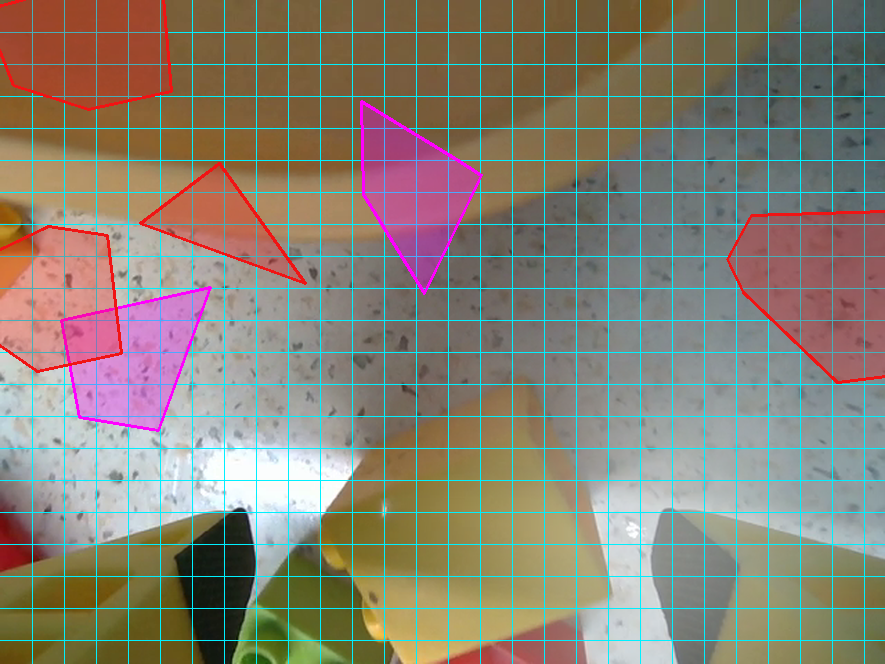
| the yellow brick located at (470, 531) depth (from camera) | 8.7 cm |
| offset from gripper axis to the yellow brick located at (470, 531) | right 0.3 cm; up 0.6 cm |
